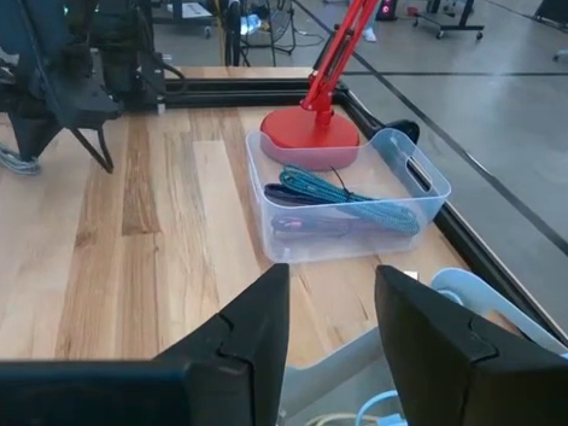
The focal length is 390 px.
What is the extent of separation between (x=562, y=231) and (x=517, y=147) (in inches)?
32.71

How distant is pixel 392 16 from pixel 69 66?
4880 mm

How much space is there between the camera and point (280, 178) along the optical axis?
0.46m

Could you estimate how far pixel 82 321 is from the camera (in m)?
0.32

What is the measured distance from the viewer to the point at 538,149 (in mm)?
2561

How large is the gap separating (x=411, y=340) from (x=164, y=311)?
0.29 metres

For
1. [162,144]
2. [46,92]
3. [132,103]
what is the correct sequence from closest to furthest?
[46,92], [162,144], [132,103]

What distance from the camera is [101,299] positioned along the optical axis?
0.34 m

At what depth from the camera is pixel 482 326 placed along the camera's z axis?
0.07 meters

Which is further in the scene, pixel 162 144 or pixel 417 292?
pixel 162 144

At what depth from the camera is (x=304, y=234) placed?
14.43 inches

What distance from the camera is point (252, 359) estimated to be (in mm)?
60

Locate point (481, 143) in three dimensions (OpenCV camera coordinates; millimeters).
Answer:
(1316, -466, 2549)

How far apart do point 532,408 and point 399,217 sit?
346 millimetres

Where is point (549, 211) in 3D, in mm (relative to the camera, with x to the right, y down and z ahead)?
(1415, -7, 2026)

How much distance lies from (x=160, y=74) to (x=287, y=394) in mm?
539

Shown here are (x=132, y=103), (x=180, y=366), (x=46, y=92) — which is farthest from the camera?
(x=132, y=103)

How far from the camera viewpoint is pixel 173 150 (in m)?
0.53

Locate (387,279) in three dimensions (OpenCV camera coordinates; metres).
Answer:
(0.025, 0.016, 0.094)

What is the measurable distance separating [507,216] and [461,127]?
0.96 meters

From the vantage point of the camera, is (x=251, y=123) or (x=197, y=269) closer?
(x=197, y=269)

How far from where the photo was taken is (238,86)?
673 mm

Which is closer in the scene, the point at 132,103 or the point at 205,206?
the point at 205,206
